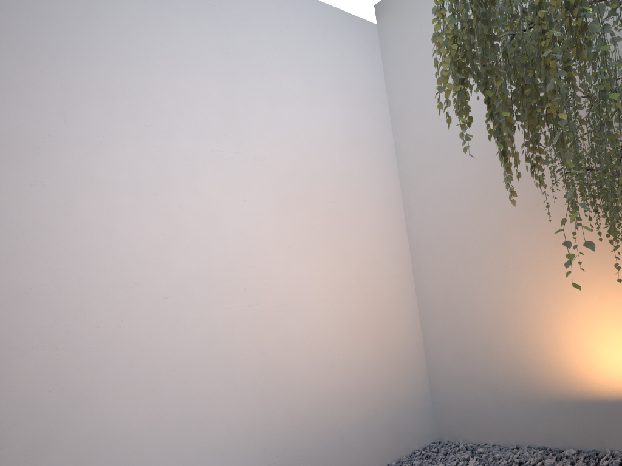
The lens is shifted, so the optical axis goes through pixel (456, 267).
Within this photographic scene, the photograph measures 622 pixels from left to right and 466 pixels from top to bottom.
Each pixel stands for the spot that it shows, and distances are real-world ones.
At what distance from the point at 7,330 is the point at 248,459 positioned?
1.22 m

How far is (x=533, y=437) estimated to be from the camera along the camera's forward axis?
3.22 m

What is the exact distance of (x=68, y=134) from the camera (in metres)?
2.31

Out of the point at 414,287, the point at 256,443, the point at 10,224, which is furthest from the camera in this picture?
the point at 414,287

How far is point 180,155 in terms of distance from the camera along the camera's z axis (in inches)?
105

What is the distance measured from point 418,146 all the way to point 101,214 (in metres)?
2.05

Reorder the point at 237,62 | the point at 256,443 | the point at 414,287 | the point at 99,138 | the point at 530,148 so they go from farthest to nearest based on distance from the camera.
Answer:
the point at 414,287 > the point at 237,62 > the point at 256,443 > the point at 99,138 > the point at 530,148

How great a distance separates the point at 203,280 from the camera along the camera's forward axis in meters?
2.66

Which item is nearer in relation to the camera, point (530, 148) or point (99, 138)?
point (530, 148)

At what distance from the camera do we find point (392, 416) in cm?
347

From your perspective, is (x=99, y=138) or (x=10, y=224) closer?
(x=10, y=224)

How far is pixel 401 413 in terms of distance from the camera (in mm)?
3537

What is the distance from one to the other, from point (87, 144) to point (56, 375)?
1046mm

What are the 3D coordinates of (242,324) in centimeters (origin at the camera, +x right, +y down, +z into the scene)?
(-115, 31, 278)

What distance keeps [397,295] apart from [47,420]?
207 cm

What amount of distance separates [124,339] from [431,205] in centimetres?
205

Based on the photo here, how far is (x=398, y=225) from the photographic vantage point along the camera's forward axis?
3807 millimetres

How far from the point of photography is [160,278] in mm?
2502

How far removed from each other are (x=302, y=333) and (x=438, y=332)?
1027 mm

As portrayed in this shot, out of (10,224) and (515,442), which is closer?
(10,224)

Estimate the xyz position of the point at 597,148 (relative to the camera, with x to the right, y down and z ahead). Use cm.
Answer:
(53, -45, 192)

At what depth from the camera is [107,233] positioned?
236 cm

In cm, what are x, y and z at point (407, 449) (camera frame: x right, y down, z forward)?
(-30, 126, 353)
